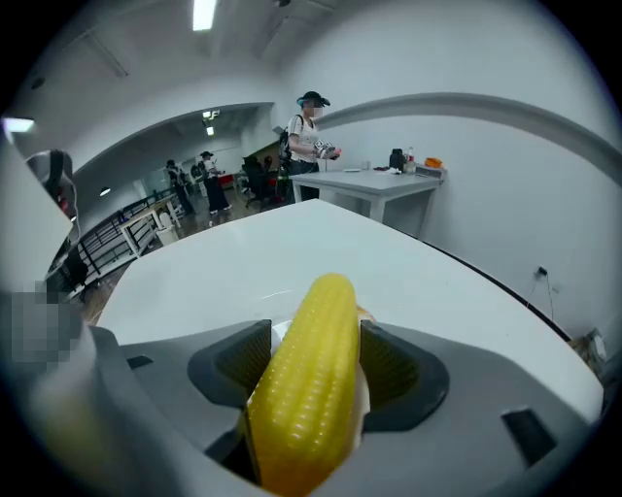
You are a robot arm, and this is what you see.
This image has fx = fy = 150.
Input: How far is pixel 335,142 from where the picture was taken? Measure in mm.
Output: The depth is 1838 millimeters.
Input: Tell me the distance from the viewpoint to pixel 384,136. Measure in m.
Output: I'd say 1.257 meters.
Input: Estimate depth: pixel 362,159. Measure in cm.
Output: Estimated at 162.7 centimeters.
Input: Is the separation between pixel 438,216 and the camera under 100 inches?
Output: yes
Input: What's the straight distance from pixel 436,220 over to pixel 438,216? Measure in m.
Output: approx 0.045 meters
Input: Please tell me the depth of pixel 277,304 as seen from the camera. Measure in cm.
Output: About 16.0 centimeters from the camera.
